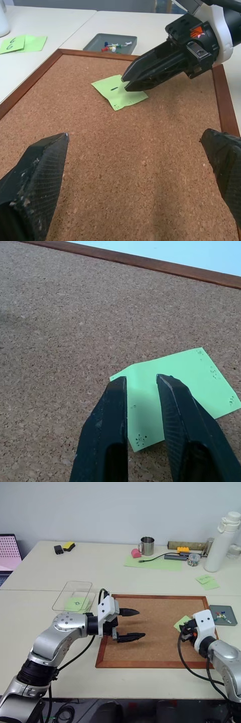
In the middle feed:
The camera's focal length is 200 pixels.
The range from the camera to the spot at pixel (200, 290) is 7.3 in.
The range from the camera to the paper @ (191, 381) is 5.1 in.
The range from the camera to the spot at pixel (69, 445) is 4.4 in.
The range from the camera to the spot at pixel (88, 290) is 7.5 in.
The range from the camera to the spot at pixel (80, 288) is 7.6 in.
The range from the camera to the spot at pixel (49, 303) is 7.2 in.
